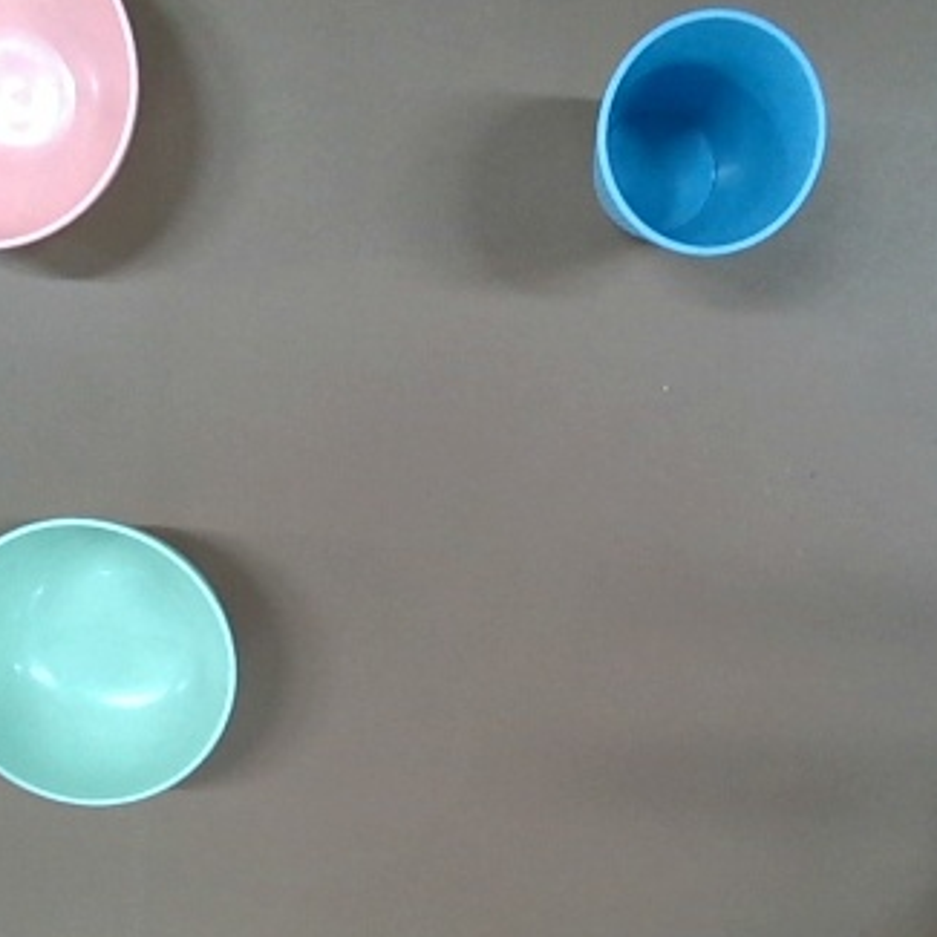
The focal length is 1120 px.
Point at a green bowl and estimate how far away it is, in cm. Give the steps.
Position in the image: (82, 647)
Opposite edges: (85, 520), (85, 802)
Size in the image = 802 - 520 = 282 px
True size ≈ 13.5 cm
Depth = focal length · true size / size in the image = 1120 · 13.5 / 282 = 53.6 cm
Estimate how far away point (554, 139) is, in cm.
50.3
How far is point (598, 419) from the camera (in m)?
0.536
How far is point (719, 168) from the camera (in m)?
0.500
